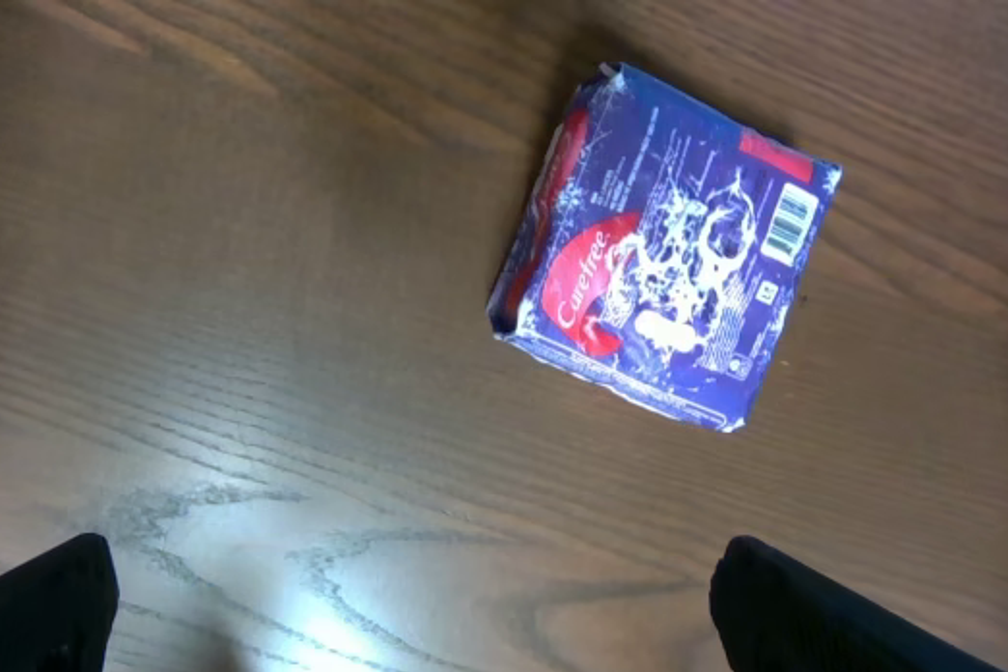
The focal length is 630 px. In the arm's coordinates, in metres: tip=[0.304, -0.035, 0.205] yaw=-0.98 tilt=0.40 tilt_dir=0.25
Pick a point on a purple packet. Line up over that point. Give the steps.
Purple packet: pixel (645, 288)
Spot straight below the gripper: (349, 383)
Gap right in the image ~ 0.121 m
Gap up in the image ~ 0.047 m
Image right, in the arm's axes = (cos(yaw), sin(yaw)) = (cos(-0.98), sin(-0.98)) = (0.557, -0.830)
Image up, in the arm's axes = (-sin(yaw), cos(yaw)) = (0.830, 0.557)
Move = gap right * image right + gap up * image up = 0.121 * (0.557, -0.830) + 0.047 * (0.830, 0.557) = (0.106, -0.074) m
New position = tip + move = (0.304, -0.035) + (0.106, -0.074) = (0.410, -0.109) m
Distance to move = sqrt(0.106**2 + (-0.074)**2) = 0.129 m
Lined up before the move (within 0.02 m)? 0.129 >= 0.02, so no
